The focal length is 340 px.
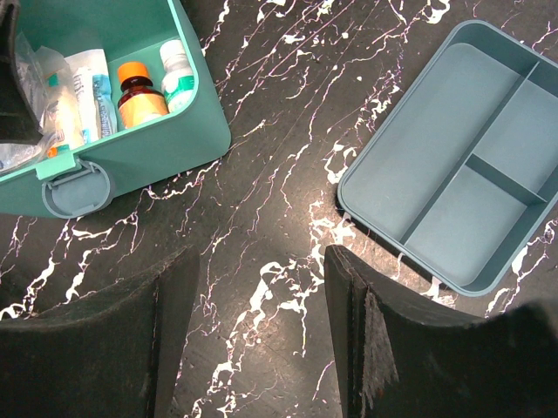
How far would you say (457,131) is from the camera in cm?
32.3

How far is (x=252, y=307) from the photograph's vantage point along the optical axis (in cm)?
32.3

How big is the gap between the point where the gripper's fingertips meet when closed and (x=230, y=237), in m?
0.187

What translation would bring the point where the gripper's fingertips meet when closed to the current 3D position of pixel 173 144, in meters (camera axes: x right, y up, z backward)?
(-0.073, 0.068, -0.112)

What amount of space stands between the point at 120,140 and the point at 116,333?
18.5 centimetres

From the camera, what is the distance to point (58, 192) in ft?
0.780

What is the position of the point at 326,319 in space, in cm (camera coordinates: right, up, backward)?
(4.3, -9.9, -31.6)

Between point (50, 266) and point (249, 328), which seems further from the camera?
point (50, 266)

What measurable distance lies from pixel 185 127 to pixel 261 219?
4.86 inches

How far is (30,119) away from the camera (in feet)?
0.874

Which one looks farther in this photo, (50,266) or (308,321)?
(50,266)

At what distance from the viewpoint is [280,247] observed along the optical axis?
32.7 cm

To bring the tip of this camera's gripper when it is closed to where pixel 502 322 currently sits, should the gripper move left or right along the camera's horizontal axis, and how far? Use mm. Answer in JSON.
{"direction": "right", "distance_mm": 35}

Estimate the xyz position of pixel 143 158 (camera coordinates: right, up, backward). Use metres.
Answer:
(-0.105, 0.042, -0.265)

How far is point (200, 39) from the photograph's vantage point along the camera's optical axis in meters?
0.358

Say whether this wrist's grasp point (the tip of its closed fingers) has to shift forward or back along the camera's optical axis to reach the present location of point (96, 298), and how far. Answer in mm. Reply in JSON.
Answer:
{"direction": "back", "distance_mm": 65}

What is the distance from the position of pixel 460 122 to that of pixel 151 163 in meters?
0.284

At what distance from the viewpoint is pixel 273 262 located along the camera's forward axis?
326mm

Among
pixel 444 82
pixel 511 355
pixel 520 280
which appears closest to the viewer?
pixel 511 355

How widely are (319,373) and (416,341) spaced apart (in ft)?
0.933

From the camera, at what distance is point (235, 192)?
13.24 inches

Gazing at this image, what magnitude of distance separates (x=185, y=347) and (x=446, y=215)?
274 mm

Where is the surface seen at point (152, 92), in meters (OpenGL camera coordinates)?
(-0.116, 0.109, -0.312)

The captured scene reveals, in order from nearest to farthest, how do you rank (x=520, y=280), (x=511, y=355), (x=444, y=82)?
(x=511, y=355)
(x=520, y=280)
(x=444, y=82)

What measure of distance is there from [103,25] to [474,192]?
14.96 inches

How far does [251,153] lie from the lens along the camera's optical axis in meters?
0.339
